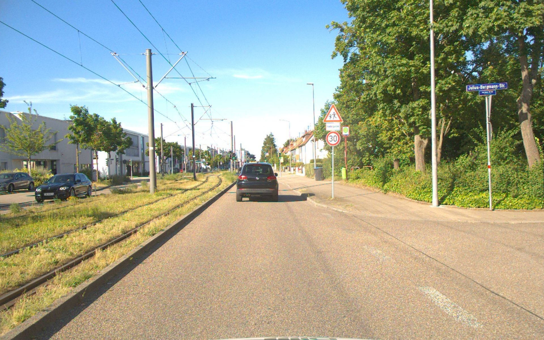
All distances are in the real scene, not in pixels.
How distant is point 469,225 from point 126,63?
20.5 m

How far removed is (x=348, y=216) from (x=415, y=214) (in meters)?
2.04

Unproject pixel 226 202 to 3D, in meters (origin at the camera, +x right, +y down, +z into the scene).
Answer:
(-2.14, 1.41, 19.42)

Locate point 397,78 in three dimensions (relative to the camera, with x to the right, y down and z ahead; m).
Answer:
(4.58, -3.22, 17.39)

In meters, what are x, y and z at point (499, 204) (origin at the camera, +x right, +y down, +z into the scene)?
(7.02, 1.12, 14.40)

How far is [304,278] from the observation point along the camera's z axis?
250 inches

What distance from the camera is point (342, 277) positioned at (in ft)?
21.3

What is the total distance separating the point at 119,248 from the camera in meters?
8.42

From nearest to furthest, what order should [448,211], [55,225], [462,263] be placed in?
[462,263], [55,225], [448,211]

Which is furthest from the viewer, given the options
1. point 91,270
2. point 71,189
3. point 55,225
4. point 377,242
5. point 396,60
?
point 71,189

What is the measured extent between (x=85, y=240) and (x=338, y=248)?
5.06 metres

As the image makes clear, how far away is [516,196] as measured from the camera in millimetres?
14792

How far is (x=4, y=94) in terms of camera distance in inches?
898

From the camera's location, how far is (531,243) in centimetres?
885

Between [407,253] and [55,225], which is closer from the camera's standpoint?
[407,253]

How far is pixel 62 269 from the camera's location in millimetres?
6870

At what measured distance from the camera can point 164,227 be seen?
35.8ft

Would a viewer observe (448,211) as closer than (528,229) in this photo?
No

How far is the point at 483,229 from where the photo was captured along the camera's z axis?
1083cm

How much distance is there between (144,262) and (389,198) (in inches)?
489

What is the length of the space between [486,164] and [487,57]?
6.61 metres

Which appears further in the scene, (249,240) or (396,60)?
(396,60)

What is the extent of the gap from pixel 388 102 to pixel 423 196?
16.8 feet
